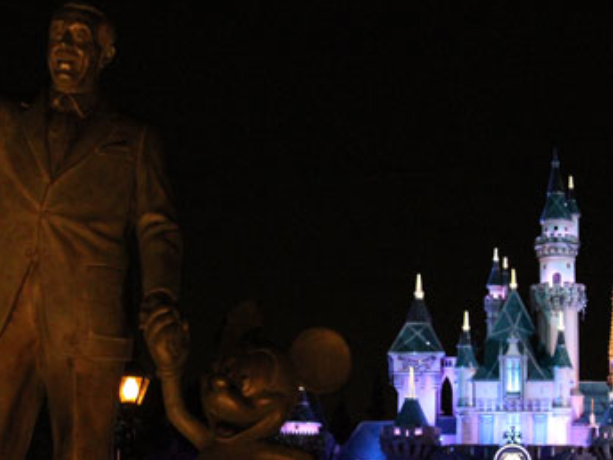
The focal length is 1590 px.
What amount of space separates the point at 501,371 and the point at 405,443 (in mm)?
7525

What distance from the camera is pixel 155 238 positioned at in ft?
24.4

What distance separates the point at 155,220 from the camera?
24.5 ft

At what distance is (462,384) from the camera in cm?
7688

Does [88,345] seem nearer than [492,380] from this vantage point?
Yes

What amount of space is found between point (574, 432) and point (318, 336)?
68.4m

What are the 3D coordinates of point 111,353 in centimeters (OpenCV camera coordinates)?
(-90, 57, 727)

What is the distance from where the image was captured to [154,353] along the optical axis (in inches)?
273

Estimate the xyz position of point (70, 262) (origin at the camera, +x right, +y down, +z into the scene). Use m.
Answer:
(-1.08, 0.15, 7.27)

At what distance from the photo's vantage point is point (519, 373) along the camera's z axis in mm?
74918

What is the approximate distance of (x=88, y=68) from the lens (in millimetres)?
7544

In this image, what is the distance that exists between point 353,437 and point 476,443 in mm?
5820

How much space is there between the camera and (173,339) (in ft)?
22.7

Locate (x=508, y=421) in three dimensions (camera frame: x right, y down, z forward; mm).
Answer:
(9523, 9019, 74662)

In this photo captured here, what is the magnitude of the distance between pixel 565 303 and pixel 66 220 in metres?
73.9

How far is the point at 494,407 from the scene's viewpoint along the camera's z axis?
75.3m

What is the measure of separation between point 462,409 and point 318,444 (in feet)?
27.2

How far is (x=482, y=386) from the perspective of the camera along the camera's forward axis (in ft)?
249

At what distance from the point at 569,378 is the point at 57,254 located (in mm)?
69540

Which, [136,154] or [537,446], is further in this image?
[537,446]

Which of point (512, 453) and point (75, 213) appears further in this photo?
point (512, 453)
